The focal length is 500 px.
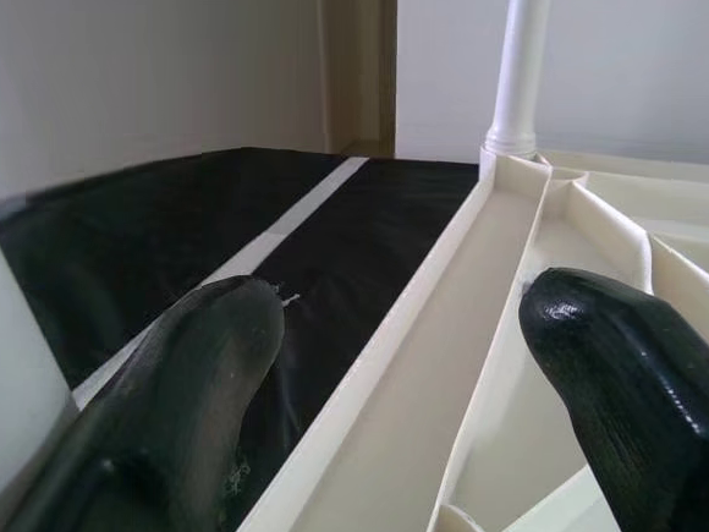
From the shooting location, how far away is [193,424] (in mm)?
64

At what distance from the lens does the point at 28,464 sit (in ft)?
0.21

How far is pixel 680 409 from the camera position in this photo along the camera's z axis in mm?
60

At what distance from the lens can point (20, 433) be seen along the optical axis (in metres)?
0.06

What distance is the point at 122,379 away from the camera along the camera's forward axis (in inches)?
2.60

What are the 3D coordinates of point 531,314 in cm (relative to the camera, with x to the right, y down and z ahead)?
(3.4, 1.0, 9.5)

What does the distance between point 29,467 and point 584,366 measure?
0.08 metres

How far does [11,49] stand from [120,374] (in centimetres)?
96.6

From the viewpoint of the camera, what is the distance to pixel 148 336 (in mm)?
74

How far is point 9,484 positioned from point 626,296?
88 mm

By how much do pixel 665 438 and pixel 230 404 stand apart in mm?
60

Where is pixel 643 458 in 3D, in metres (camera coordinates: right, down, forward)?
(0.038, 0.025, 0.064)

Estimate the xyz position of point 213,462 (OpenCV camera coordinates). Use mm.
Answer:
(-20, 28, 70)

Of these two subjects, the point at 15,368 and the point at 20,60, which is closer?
the point at 15,368

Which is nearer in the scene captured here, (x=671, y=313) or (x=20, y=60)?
(x=671, y=313)

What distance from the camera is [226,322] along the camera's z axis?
78 mm

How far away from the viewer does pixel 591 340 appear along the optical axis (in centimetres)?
7.4

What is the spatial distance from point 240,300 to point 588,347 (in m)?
0.06

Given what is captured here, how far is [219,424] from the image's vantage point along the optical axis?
0.235ft

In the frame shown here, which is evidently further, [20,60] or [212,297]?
[20,60]
